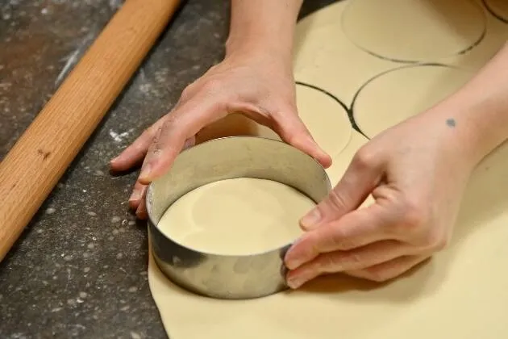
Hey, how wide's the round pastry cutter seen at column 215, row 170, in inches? 4.1 in
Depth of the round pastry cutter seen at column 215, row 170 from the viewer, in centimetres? 61.1 cm
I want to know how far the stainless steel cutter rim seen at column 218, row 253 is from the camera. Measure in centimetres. 52.6 cm
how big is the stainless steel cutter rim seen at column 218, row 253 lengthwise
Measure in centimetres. 10.5 cm
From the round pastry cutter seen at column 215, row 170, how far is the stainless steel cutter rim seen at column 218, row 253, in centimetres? 9.6 cm
